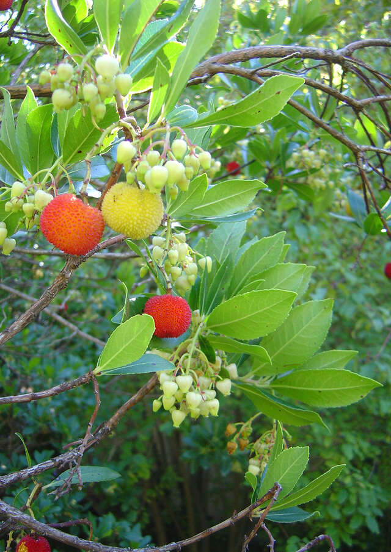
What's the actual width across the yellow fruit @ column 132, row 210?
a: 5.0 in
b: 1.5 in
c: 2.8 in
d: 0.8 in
d: 0.8 in
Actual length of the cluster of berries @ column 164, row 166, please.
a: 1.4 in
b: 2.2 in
a: 1.4 in
